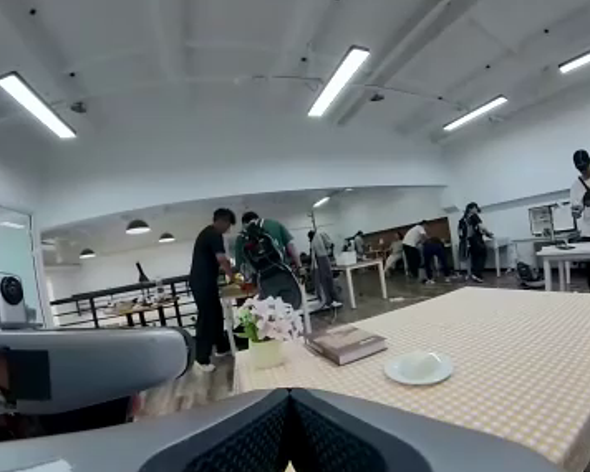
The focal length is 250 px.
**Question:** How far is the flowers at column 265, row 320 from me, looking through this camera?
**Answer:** Estimated at 2.1 ft.

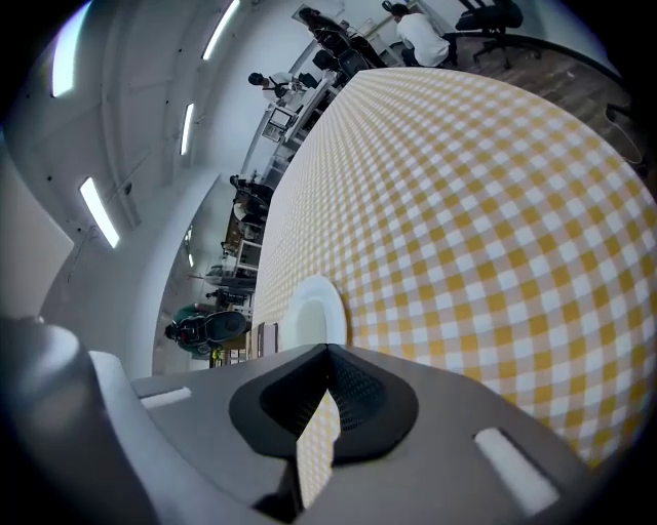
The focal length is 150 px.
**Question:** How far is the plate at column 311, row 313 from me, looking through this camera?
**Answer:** Estimated at 0.8 ft.

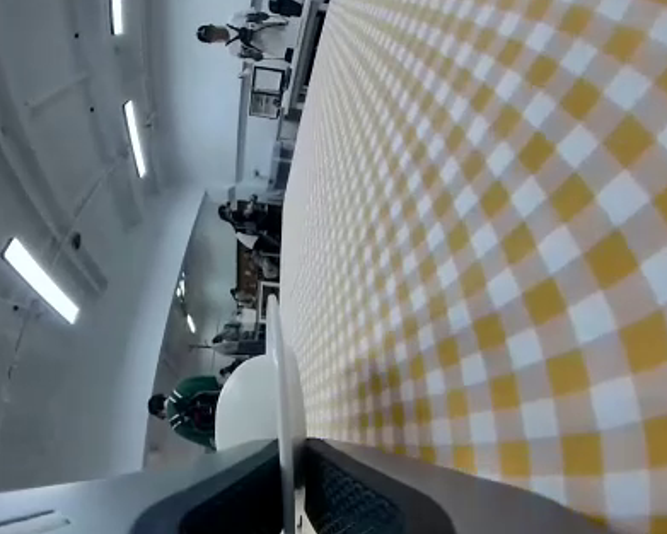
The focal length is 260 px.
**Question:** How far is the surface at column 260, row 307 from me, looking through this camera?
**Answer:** Estimated at 11.5 ft.

